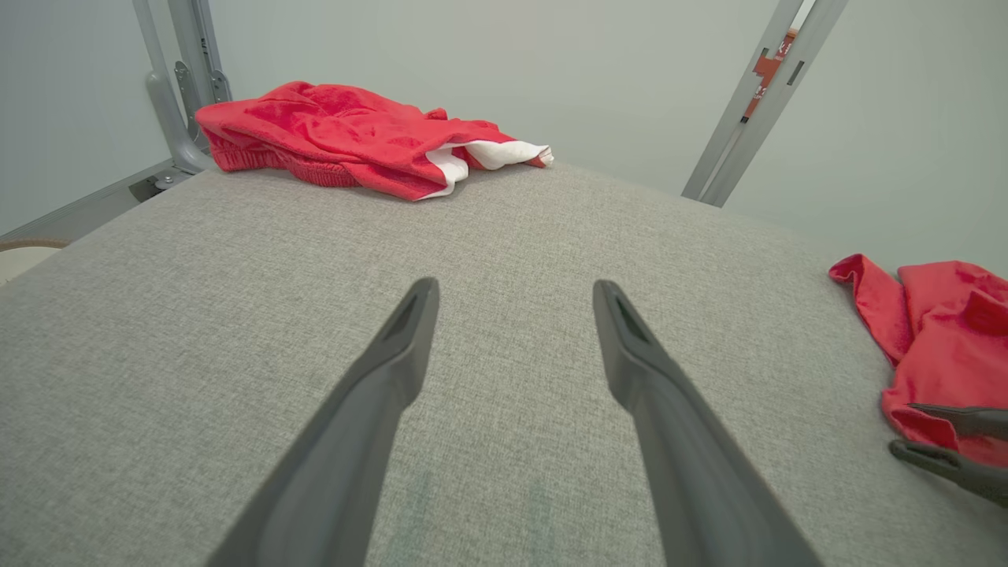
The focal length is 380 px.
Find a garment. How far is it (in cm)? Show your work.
Pixel: (331, 132)
Endpoints: (196, 114), (509, 164)
Size in pixels = √((509 - 196)² + (164 - 114)²) = 317 px
Real size ≈ 25.3 cm
Distance from the camera = focal length × real size / size in pixels = 380 × 25.3 / 317 = 30.3 cm
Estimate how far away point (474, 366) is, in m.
0.19
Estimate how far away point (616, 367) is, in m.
0.08
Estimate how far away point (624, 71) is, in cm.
61.8
